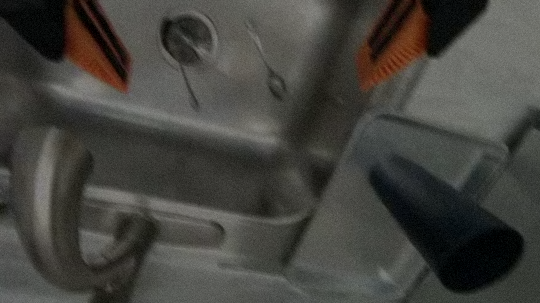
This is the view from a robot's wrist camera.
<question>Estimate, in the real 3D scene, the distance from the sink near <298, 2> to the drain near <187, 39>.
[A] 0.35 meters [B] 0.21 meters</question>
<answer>[B] 0.21 meters</answer>
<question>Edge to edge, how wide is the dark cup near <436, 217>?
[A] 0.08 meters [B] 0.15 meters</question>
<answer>[A] 0.08 meters</answer>
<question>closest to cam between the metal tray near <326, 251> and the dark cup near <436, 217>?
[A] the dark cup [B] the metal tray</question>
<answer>[A] the dark cup</answer>
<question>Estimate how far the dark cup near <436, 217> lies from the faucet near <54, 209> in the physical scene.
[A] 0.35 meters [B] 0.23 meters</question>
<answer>[A] 0.35 meters</answer>
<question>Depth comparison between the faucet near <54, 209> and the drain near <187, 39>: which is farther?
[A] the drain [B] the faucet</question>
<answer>[A] the drain</answer>
